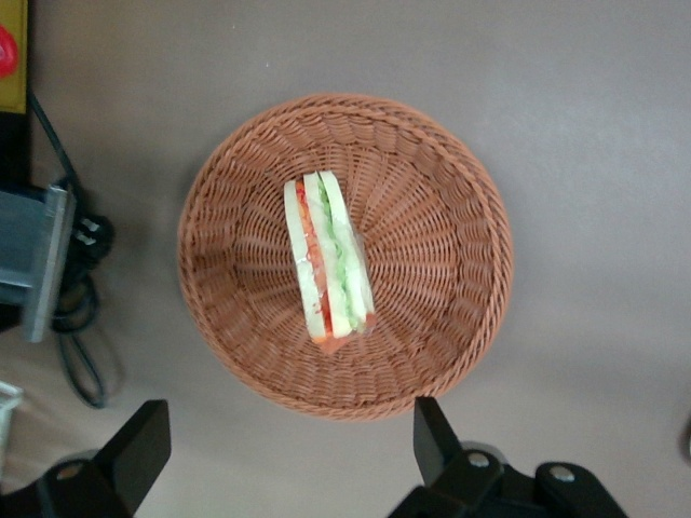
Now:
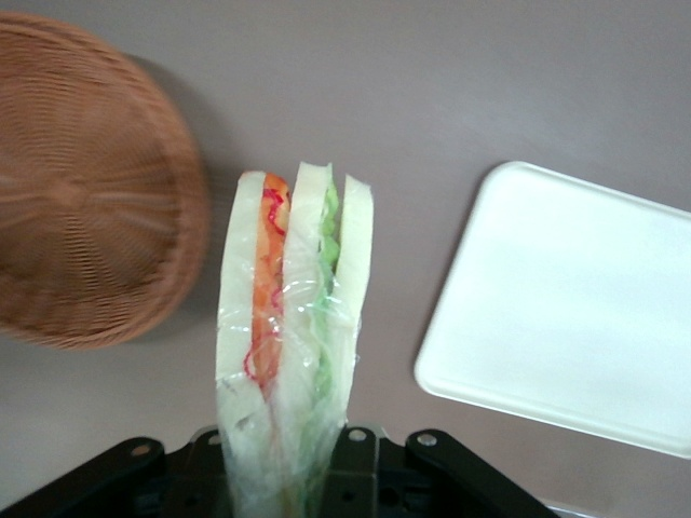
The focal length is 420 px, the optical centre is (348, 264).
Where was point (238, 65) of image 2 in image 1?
[534, 128]
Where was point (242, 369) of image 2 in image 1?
moved
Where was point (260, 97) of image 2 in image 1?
[554, 161]
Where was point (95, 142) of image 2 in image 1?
[379, 210]
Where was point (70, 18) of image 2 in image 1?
[366, 89]
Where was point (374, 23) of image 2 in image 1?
out of view
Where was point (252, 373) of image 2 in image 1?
moved
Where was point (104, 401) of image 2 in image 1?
[336, 464]
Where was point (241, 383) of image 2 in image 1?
moved
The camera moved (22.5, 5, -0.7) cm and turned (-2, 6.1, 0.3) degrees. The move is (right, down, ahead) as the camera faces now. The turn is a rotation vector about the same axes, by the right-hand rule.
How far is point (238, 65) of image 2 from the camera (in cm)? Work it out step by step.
Match in image 1: (534, 128)
Lens distortion: small
Without the rotation = (534, 128) rotated by (2, -6.1, -0.3) degrees = (484, 117)
Shift in x = 484 - 238 = 246 px
Pixels from centre = 484 - 348 = 136 px
Depth = (focal length * move right - pixels from centre * move ahead) / shift = (420 * 22.5 - 136 * (-0.7)) / 246 = (9450 - (-95.2)) / 246 = 9545.2 / 246 = 38.8 cm
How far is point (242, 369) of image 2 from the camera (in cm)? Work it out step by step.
Match in image 1: it moved, so can't triangulate
Depth by eye ≈ 11.6 cm
